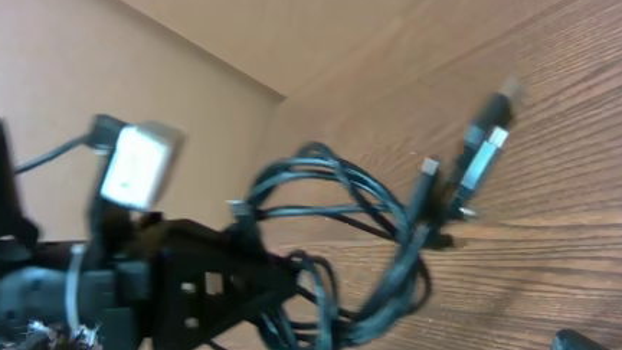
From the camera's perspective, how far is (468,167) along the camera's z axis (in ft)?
0.626

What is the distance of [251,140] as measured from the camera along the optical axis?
1121mm

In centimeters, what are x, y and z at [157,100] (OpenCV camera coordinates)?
(-33.6, -16.5, 103.7)

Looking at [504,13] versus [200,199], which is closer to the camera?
[504,13]

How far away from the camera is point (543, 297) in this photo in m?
0.305

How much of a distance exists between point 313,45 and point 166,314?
2.342 ft

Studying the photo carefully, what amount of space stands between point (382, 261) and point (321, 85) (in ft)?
1.651

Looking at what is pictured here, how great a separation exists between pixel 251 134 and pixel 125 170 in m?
0.894

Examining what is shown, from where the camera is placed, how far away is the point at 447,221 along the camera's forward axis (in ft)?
0.640

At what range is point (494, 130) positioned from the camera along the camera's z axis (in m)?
0.191

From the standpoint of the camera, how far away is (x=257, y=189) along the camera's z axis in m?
0.261

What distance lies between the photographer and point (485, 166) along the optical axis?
0.189 metres

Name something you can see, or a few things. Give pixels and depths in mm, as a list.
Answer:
- plugs [484,156]: 189 mm

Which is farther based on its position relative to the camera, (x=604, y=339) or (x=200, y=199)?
(x=200, y=199)

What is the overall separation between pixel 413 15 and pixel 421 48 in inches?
3.65

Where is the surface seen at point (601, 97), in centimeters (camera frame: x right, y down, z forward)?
(21.2, -5.7, 33.4)

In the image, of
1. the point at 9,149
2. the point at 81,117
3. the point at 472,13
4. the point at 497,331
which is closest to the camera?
the point at 9,149

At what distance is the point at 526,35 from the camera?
44.0cm
